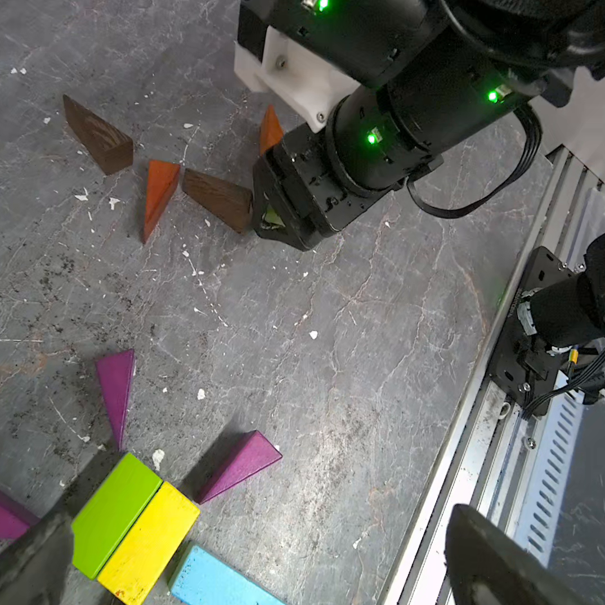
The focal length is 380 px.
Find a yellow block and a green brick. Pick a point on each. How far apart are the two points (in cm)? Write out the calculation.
Yellow block: pixel (131, 572), depth ≈ 21.7 cm
Green brick: pixel (123, 495), depth ≈ 22.7 cm
Offset across the image ≈ 3.8 cm
Depth offset = 22.7 - 21.7 = 1.0 cm
Distance = √(offset across the image² + depth offset²) = √(3.8² + 1.0²) = 3.9 cm
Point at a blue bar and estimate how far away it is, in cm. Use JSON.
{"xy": [210, 586], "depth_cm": 23.9}
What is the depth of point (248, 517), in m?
0.272
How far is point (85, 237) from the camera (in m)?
0.301
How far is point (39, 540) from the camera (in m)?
0.081
